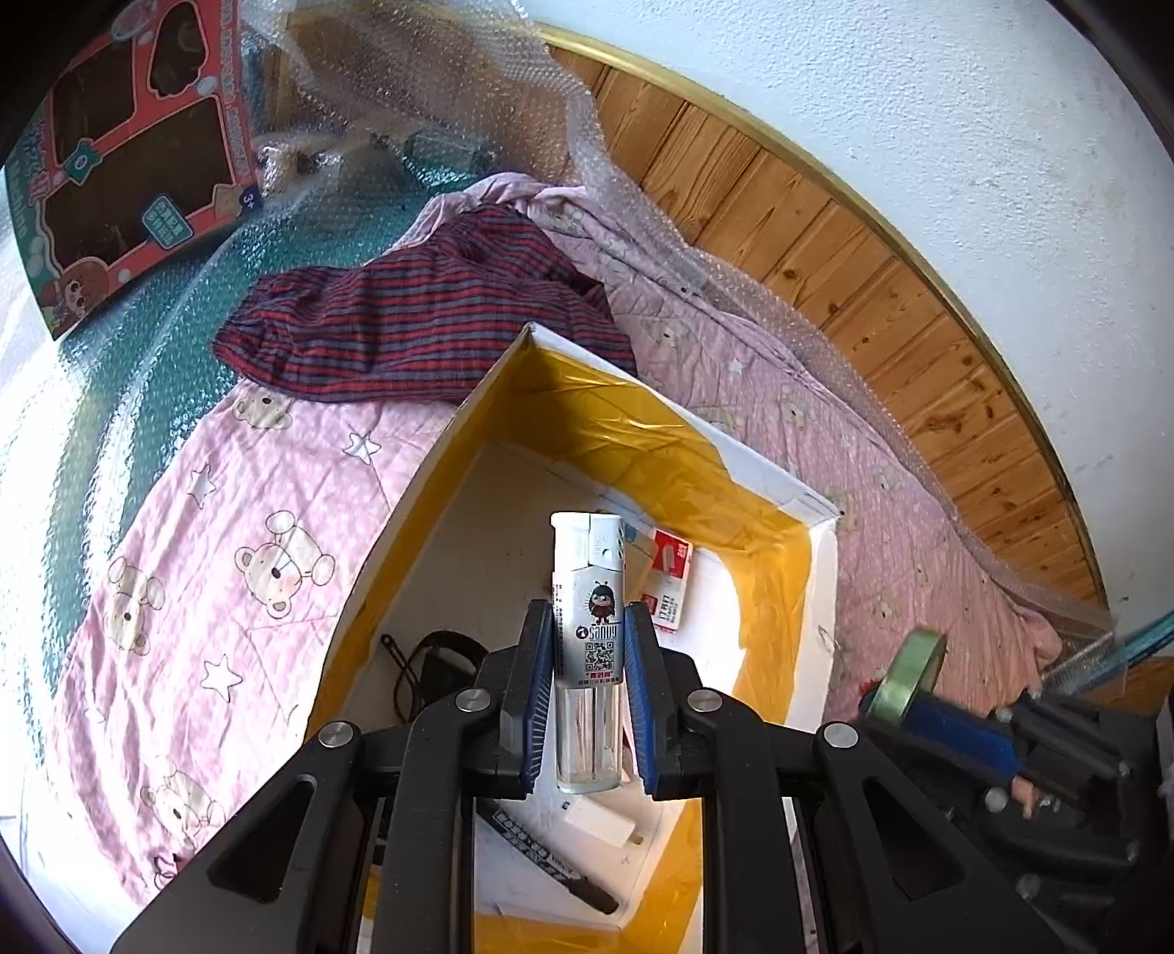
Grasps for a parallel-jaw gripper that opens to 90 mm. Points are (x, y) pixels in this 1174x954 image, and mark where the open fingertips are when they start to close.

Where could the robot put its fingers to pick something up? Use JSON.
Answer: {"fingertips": [[569, 840], [605, 787]]}

